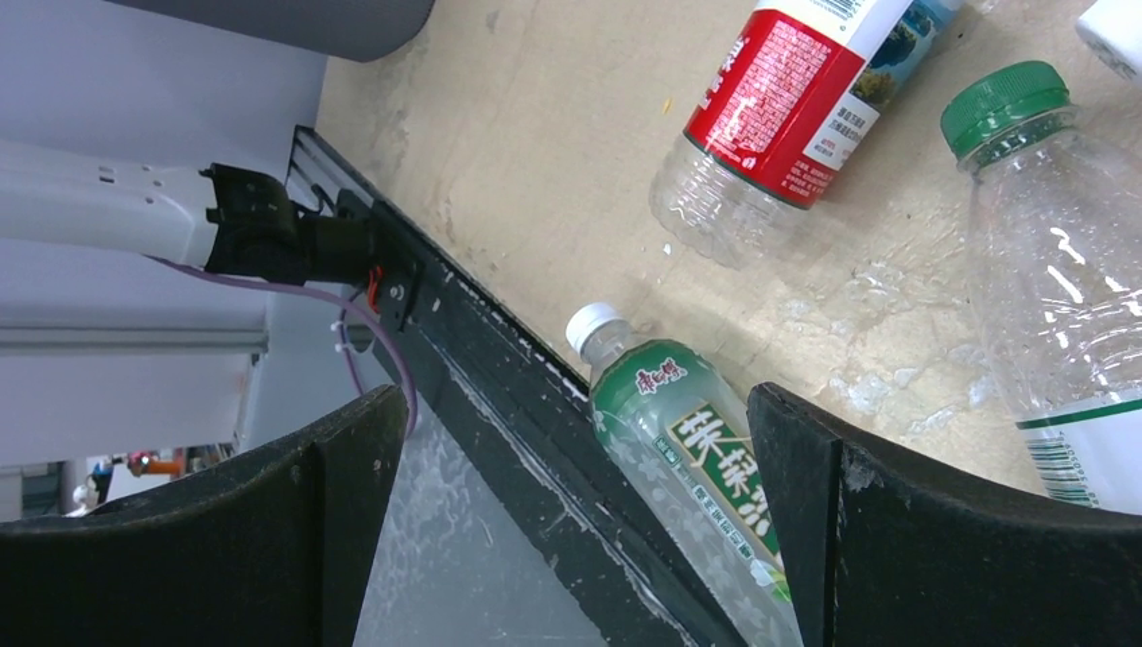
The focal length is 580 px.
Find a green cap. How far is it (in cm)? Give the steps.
Position in the image: (1021, 90)
Opposite edges: (987, 77), (1011, 124)
Size in the image = √((1011 - 987)² + (124 - 77)²) = 53 px
Actual size ≈ 1.6 cm
Distance from the camera = focal length · actual size / size in the image = 580 · 1.6 / 53 = 17.5 cm
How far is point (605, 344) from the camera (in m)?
0.288
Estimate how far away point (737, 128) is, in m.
0.214
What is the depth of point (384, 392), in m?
0.137
